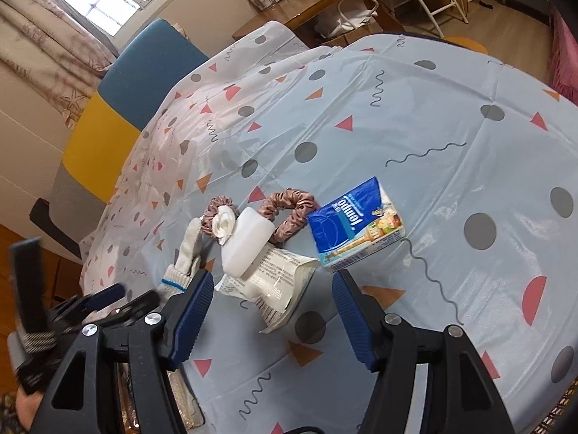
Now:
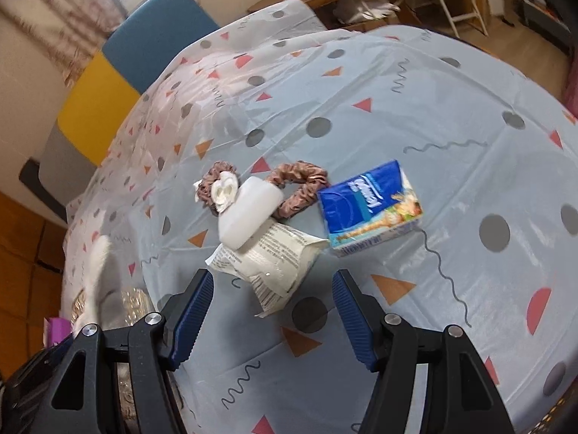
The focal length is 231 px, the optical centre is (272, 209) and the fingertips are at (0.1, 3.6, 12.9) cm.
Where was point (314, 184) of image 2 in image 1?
[302, 209]
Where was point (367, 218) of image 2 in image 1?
[351, 235]
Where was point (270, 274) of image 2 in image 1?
[270, 294]
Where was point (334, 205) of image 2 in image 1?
[321, 226]
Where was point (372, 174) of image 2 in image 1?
[353, 194]
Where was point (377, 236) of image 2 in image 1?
[362, 250]
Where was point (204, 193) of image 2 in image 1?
[206, 228]
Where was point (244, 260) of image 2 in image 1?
[247, 284]
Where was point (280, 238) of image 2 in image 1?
[276, 261]
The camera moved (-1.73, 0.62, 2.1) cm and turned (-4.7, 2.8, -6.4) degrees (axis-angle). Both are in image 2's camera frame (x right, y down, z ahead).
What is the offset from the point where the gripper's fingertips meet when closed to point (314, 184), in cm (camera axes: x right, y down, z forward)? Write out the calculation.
In image 1: (302, 209)
Lens distortion: small
Without the rotation = (302, 209) rotated by (4.7, -2.8, 6.4) degrees = (292, 193)
Shift in x = 292 - 314 = -22 px
Pixels from centre = 292 - 272 = 20 px
Depth = (focal length * move right - pixels from centre * move ahead) / shift = (231 * (-1.73) - 20 * 2.1) / (-22) = (-399.63 - 42) / (-22) = -441.63 / (-22) = 20.1 cm
Right of the camera = (x - centre x) * depth / focal length = (314 - 272) * 20.1 / 231 = 3.7 cm
Down from the camera = (y - centre y) * depth / focal length = (184 - 209) * 20.1 / 231 = -2.2 cm
From the fingertips = (right, down, depth) - fingertips = (3.7, -2.2, 20.1) - (0.1, 3.6, 12.9) = (3.6, -5.8, 7.2) cm
Between the fingers? no
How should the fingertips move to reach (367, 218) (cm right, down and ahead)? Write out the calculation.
In image 1: (351, 235)
Lens distortion: too large to triangulate
Depth by eye: about 15.9 cm
Right of the camera: about 7.0 cm
Down from the camera: about 0.6 cm
From the fingertips = (right, down, depth) - fingertips = (7.0, 0.6, 15.9) - (0.1, 3.6, 12.9) = (6.9, -3.0, 3.0) cm
Between the fingers? no
